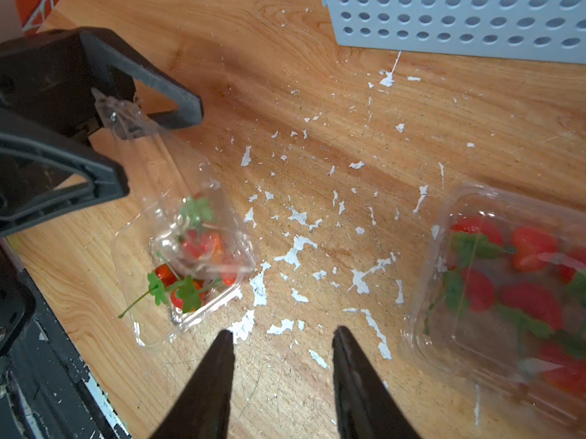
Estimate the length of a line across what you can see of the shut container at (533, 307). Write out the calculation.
Actual span ≈ 12.1 cm
Edges: (518, 416), (576, 211)
Span in pixels = √((576 - 518)² + (416 - 211)²) = 213 px
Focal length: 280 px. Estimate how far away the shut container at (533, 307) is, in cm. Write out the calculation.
Distance from the camera = focal length · actual span / span in pixels = 280 · 12.1 / 213 = 15.9 cm
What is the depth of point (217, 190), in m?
0.263
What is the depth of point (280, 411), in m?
0.195
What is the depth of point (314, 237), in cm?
22.3
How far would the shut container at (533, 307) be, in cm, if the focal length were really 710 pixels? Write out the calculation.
Distance from the camera = focal length · actual span / span in pixels = 710 · 12.1 / 213 = 40.3 cm
